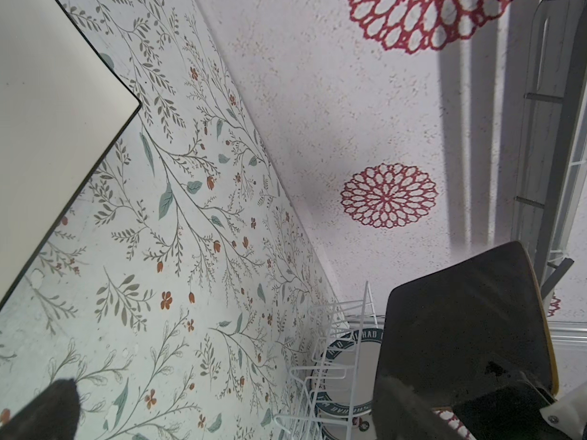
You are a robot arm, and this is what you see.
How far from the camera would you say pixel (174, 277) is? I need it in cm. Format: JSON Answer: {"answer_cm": 30.2}
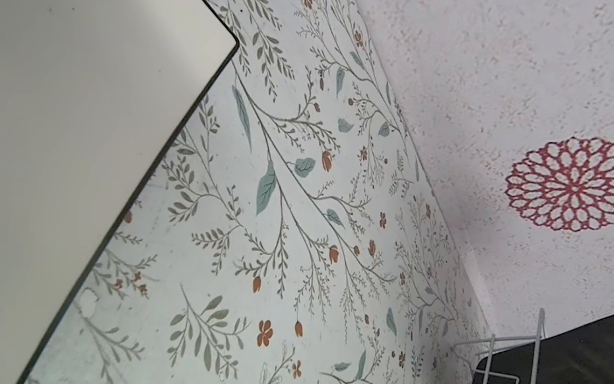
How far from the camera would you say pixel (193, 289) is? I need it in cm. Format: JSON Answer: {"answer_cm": 24.6}
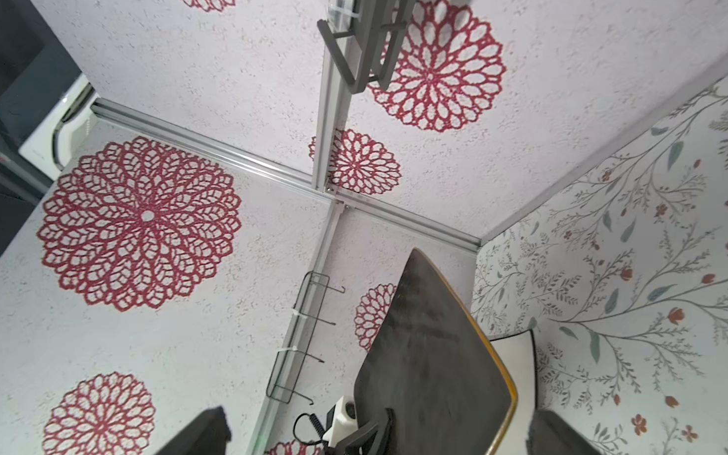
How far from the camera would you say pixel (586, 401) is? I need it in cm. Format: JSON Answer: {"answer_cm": 37.0}
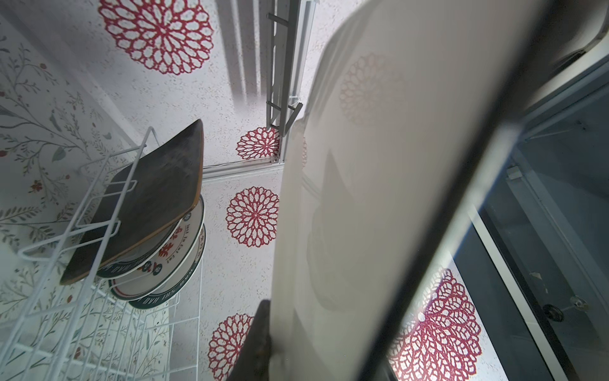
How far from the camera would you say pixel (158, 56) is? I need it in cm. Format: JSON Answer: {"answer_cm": 41.1}
